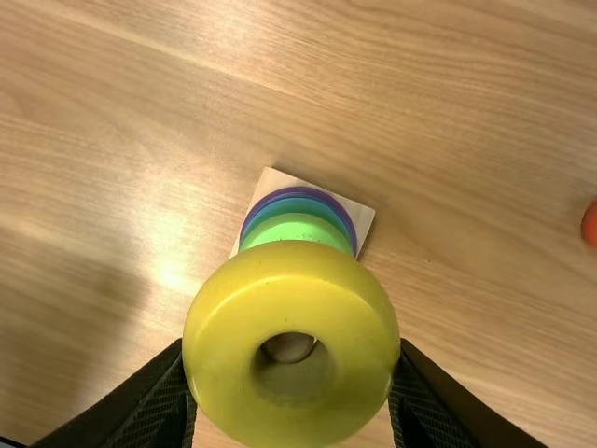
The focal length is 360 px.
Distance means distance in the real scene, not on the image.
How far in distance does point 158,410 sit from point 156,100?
0.245m

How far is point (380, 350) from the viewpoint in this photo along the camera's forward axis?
7.8 cm

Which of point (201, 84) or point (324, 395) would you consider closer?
point (324, 395)

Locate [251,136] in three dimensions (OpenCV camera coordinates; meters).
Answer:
(-0.030, -0.065, 0.267)

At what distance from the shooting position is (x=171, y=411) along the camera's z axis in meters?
0.079

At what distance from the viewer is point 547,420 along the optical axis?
28.3 centimetres

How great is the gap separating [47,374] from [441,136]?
363 mm

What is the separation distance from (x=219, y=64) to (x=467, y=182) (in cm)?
20.1

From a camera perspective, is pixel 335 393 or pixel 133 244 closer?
pixel 335 393

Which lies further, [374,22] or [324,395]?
[374,22]

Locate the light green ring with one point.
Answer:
[296,227]

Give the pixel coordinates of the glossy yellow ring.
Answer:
[290,300]

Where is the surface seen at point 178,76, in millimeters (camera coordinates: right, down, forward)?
(-83, -110, 264)

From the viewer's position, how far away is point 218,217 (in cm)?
27.4

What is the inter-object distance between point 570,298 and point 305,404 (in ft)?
0.927

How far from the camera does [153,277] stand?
281mm

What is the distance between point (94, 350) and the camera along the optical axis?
0.290 metres

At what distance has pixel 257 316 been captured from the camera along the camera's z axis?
75mm

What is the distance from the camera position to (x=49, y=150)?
0.896 feet
